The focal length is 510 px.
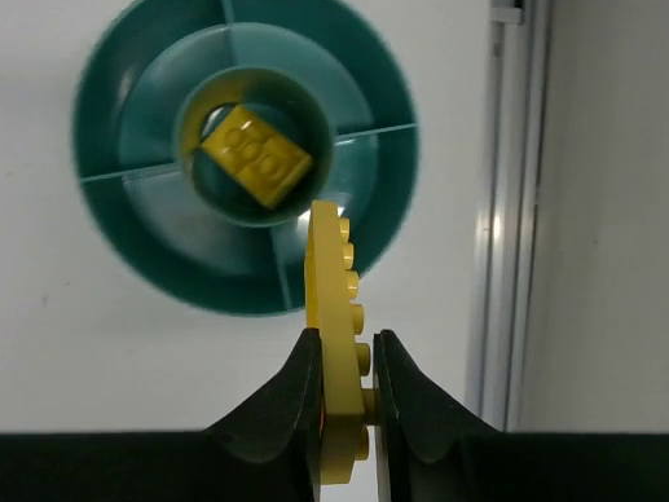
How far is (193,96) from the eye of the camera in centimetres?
19.0

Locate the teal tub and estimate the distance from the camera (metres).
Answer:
(131, 62), 0.247 metres

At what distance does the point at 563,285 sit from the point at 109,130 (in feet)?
0.961

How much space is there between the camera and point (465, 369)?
35.7 cm

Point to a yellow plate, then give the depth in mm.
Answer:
[330,282], 149 mm

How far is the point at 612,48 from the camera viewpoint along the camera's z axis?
0.290 m

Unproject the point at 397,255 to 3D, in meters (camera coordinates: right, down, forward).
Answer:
(0.042, 0.003, 0.338)

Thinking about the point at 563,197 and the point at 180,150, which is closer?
the point at 180,150

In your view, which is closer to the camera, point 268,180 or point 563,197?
point 268,180

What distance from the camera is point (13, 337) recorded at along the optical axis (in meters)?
0.305

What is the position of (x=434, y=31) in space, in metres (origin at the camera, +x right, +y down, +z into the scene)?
(0.063, -0.139, 0.321)

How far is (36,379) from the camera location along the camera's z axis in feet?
1.019

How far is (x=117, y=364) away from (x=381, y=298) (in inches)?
6.73

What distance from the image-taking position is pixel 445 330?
35.1 cm

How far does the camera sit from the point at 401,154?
9.79 inches

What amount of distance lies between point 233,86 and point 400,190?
90 millimetres

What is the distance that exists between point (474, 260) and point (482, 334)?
6.1 centimetres

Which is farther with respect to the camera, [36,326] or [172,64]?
[36,326]

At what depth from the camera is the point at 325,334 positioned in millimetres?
134
